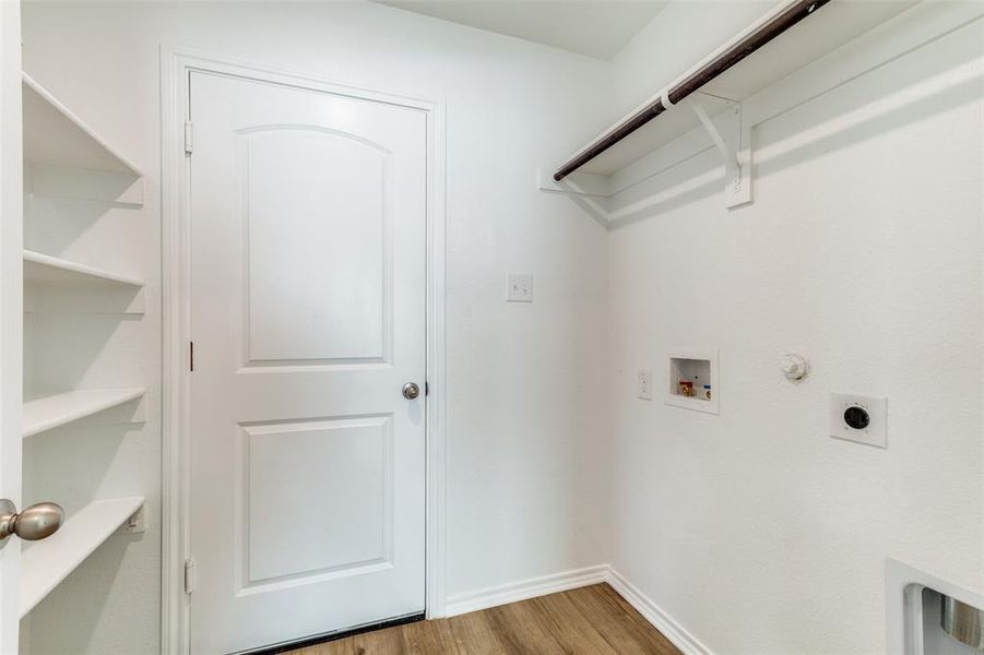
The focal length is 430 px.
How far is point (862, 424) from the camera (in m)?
1.044
